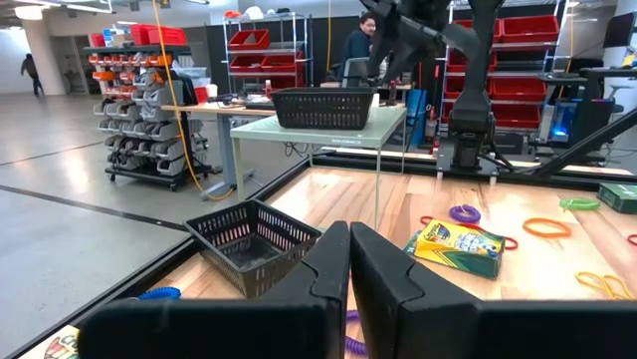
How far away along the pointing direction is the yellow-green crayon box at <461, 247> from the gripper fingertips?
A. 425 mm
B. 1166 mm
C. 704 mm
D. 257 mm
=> D
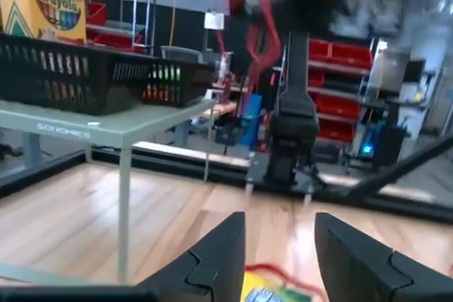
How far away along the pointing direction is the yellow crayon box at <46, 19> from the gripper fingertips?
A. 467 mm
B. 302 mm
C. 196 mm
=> C
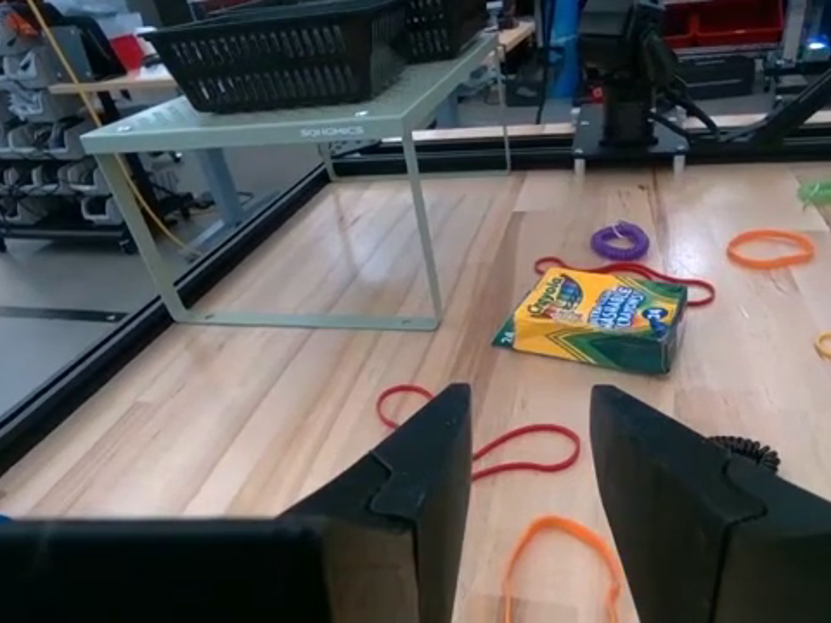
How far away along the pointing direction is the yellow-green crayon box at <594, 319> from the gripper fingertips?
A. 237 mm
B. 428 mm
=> A
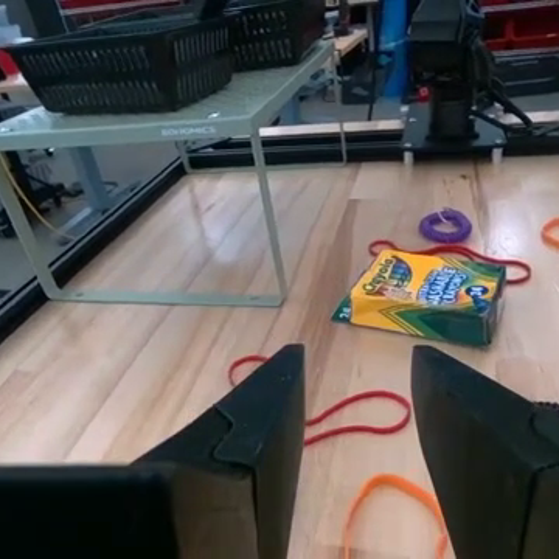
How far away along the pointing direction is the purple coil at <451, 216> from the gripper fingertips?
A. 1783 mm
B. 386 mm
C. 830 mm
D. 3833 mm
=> B
